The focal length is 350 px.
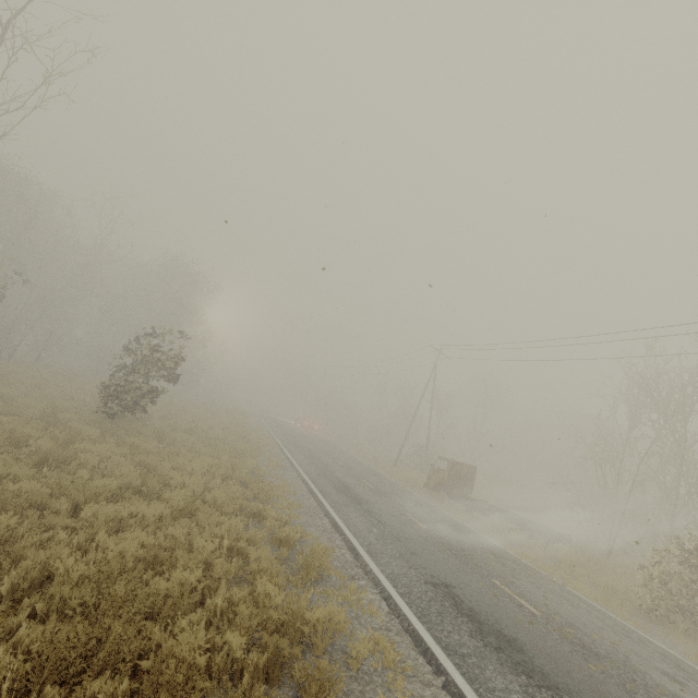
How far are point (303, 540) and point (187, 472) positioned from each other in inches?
184

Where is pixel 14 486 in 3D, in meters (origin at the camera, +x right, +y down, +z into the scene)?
(-6.48, 2.67, 6.77)

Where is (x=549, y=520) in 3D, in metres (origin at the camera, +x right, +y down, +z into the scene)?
(13.65, 11.72, 23.81)

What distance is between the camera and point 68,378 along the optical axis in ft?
74.4

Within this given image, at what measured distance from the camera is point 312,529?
10.0m

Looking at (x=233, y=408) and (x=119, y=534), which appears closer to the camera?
(x=119, y=534)

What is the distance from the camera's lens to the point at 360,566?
27.4 ft

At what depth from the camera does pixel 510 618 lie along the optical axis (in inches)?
290

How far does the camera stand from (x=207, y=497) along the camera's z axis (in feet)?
29.7

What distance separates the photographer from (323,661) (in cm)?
412

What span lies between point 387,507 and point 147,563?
33.1ft

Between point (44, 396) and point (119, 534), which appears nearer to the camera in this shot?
point (119, 534)

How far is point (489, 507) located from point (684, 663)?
11666 millimetres

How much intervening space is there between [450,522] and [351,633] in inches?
416

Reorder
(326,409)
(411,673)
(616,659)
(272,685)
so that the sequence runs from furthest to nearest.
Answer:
(326,409) > (616,659) > (411,673) > (272,685)

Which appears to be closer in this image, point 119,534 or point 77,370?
point 119,534

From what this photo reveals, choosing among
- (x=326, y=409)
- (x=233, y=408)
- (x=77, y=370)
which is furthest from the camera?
(x=326, y=409)

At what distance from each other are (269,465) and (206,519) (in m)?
8.46

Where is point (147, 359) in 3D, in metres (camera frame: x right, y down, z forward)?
(-8.96, 0.46, 15.54)

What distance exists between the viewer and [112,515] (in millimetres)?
6766
